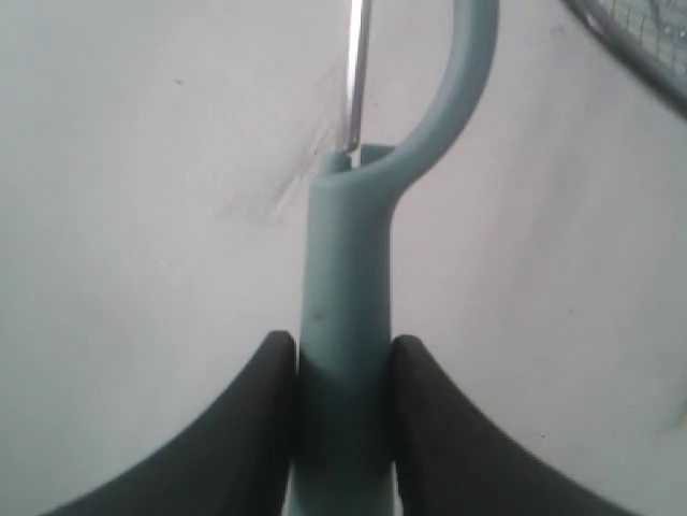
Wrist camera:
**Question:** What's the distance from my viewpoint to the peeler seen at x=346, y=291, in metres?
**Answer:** Looks like 0.108 m.

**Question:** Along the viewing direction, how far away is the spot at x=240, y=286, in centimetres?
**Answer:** I'd estimate 22.7 cm.

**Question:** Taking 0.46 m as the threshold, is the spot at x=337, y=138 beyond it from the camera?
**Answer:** No.

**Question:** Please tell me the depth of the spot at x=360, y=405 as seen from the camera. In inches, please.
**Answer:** It's about 3.7 in away.

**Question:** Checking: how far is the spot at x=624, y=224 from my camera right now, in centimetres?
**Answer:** 20.4 cm, roughly.

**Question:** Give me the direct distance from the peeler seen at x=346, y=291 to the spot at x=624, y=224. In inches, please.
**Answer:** Around 5.7 in, point to point.

